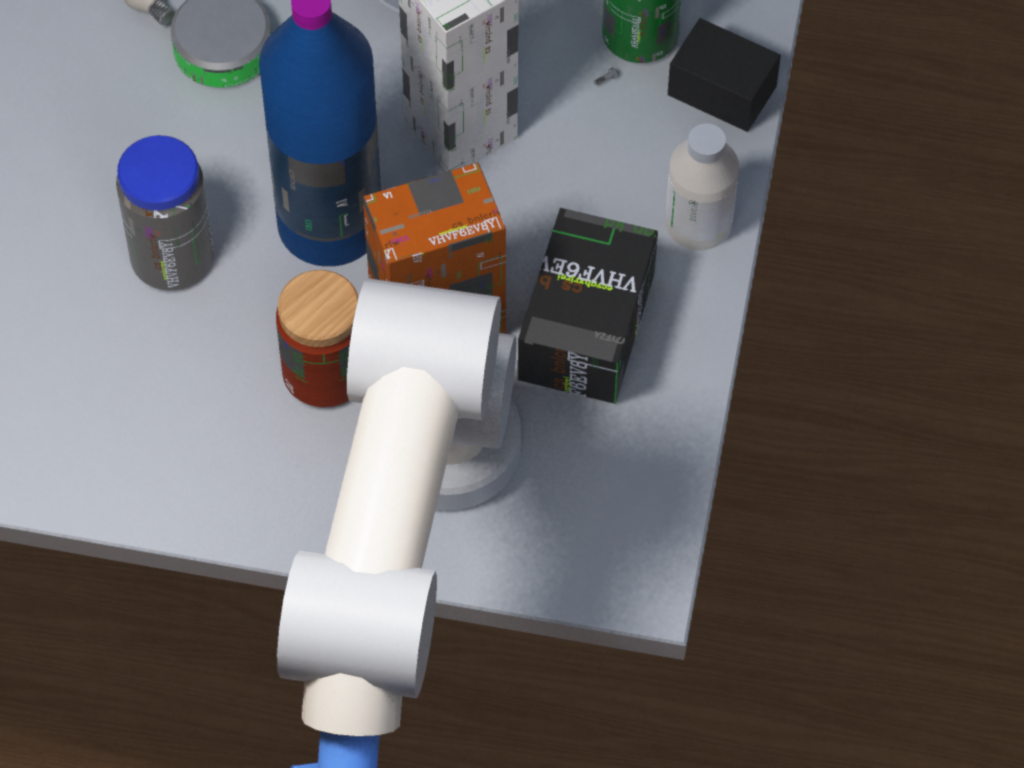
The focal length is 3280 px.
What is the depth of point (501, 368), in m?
2.492
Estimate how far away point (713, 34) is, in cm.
276.6
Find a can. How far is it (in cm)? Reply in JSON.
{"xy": [219, 40], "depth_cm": 277.8}
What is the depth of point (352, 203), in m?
2.638
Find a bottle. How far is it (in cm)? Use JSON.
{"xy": [702, 189], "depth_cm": 264.2}
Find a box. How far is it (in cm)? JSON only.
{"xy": [723, 74], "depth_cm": 274.6}
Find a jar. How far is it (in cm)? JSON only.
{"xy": [316, 336], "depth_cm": 254.9}
